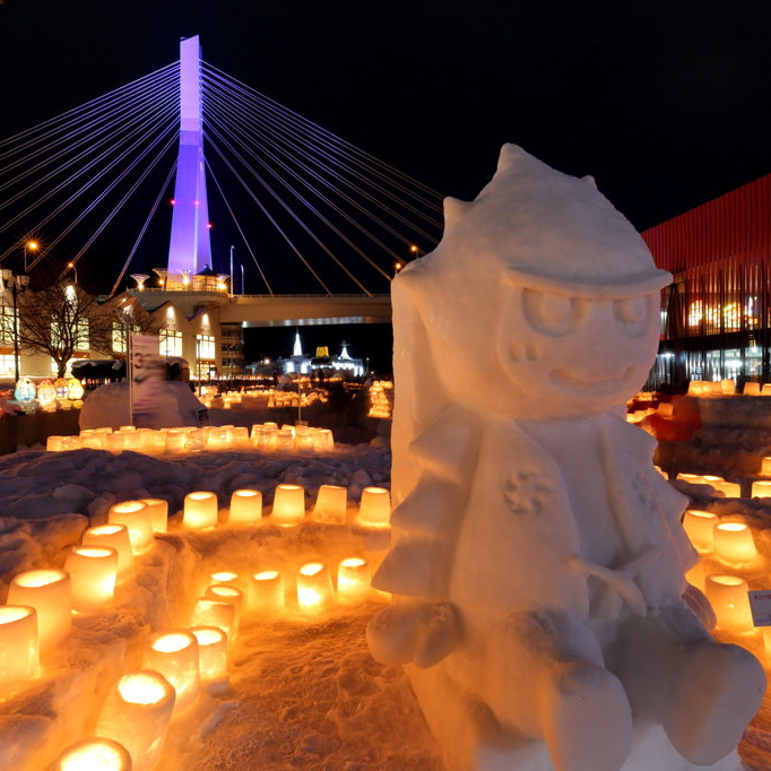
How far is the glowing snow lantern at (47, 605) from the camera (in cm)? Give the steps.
Edges: (41, 569), (41, 653)
Actual span ≈ 26.6 cm
Span in the image = 653 - 569 = 84 px
Focal length ≈ 550 px
Depth = focal length * actual span / span in the image = 550 * 26.6 / 84 = 174.2 cm
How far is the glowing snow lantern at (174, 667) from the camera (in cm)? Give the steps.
Edges: (170, 629), (174, 718)
Actual span ≈ 29.7 cm
Span in the image = sqrt((174 - 170)^2 + (718 - 629)^2) = 89 px
Depth = focal length * actual span / span in the image = 550 * 29.7 / 89 = 183.5 cm
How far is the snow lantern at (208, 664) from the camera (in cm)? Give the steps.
Edges: (202, 625), (216, 694)
Actual span ≈ 26.1 cm
Span in the image = sqrt((216 - 202)^2 + (694 - 625)^2) = 70 px
Depth = focal length * actual span / span in the image = 550 * 26.1 / 70 = 205.1 cm
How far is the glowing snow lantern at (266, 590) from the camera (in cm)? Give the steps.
Edges: (266, 570), (266, 610)
Actual span ≈ 18.9 cm
Span in the image = 610 - 570 = 40 px
Depth = focal length * actual span / span in the image = 550 * 18.9 / 40 = 259.9 cm
